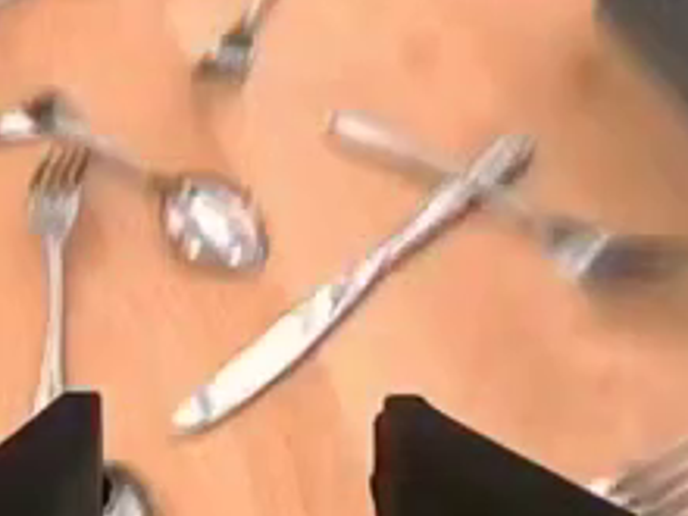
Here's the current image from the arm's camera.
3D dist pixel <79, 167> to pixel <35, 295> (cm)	8.0
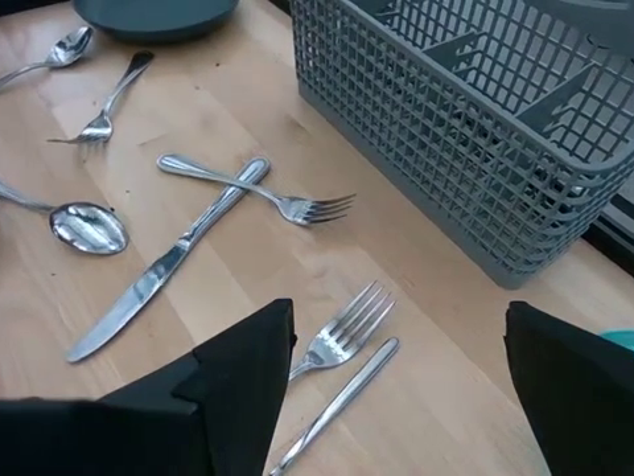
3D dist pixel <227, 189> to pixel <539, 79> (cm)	26.4
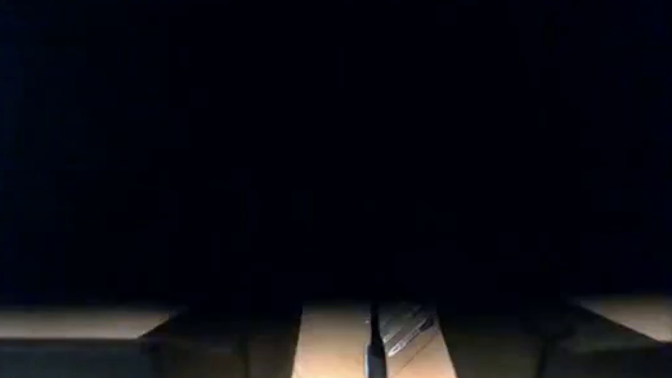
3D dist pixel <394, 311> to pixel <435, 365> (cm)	2.1
